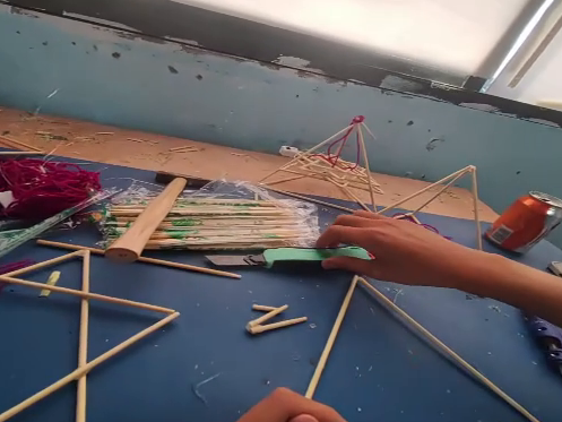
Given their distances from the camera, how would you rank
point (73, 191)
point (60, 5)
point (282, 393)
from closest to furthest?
point (282, 393) < point (73, 191) < point (60, 5)

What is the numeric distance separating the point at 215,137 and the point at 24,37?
1.260 feet

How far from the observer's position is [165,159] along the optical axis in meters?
0.565

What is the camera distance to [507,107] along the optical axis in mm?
738

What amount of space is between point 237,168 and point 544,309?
1.489ft

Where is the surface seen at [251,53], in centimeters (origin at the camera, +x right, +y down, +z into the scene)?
(-5.3, -37.3, 60.0)

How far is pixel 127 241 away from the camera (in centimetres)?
28.0

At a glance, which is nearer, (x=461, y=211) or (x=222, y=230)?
(x=222, y=230)

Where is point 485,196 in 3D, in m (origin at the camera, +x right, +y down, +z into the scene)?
(0.517, -0.051, 0.914)

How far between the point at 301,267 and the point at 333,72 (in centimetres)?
49.4

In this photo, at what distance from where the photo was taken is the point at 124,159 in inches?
21.01

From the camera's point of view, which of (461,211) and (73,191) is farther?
(461,211)

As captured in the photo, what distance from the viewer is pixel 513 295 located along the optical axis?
0.961 ft

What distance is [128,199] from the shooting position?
1.331ft

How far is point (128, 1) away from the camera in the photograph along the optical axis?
52.1cm

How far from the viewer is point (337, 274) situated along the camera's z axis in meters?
0.396

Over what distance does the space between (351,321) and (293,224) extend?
0.500 feet

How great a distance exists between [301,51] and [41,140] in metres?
0.470

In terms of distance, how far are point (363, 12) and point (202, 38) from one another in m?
0.282

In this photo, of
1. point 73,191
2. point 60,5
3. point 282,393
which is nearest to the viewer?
point 282,393

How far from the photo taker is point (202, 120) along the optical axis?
2.267 feet

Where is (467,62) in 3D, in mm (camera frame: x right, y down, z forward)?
(354, -374, 648)
